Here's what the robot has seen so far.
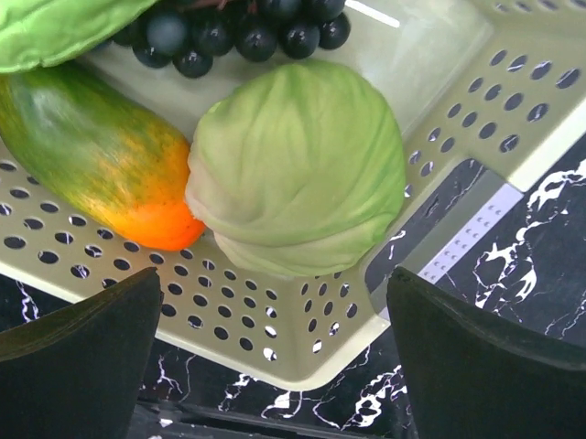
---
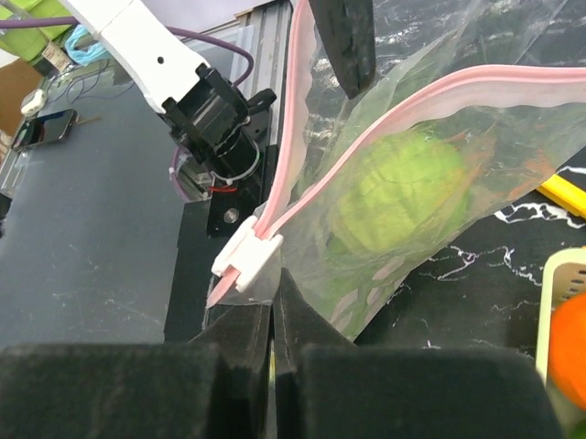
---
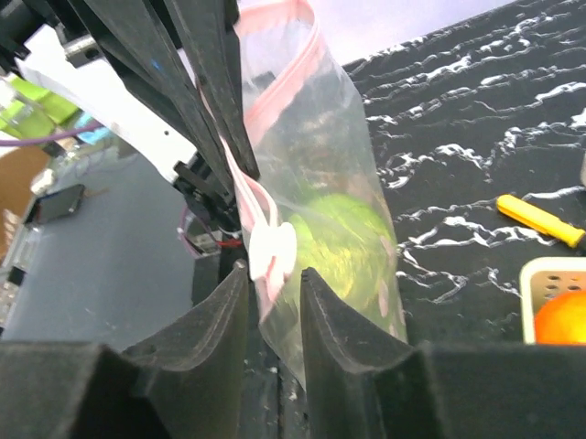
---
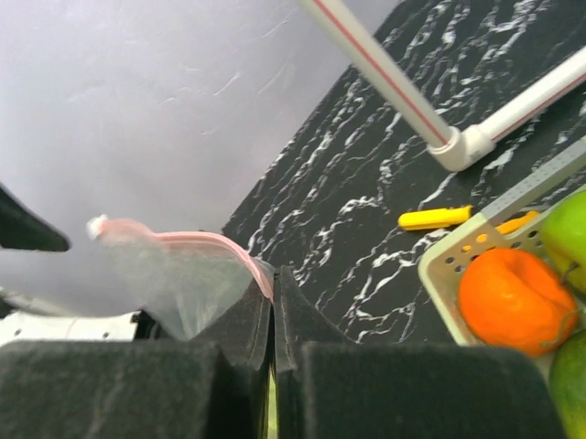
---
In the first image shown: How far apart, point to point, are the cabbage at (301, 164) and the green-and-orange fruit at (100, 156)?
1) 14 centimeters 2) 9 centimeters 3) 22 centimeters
2
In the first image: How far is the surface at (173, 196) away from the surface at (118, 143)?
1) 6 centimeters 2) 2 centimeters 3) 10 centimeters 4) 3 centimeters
4
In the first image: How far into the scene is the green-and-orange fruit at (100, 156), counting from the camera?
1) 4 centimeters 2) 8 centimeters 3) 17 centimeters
3
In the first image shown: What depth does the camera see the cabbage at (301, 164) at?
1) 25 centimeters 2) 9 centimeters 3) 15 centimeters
3
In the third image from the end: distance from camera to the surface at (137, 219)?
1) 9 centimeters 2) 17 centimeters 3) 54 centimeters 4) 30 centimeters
3
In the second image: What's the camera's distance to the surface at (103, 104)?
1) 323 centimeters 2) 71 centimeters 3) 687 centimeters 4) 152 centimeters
2
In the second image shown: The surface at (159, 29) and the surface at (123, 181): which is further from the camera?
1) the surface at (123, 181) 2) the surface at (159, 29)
1
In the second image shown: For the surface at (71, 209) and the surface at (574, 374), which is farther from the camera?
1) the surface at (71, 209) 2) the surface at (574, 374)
1
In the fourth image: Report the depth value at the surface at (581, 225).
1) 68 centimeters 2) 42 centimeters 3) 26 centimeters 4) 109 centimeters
3
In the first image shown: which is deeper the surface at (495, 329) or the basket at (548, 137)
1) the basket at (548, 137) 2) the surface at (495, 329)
1
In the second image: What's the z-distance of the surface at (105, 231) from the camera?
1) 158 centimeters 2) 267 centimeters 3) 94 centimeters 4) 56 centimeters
4
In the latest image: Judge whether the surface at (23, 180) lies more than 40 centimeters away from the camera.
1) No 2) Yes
2
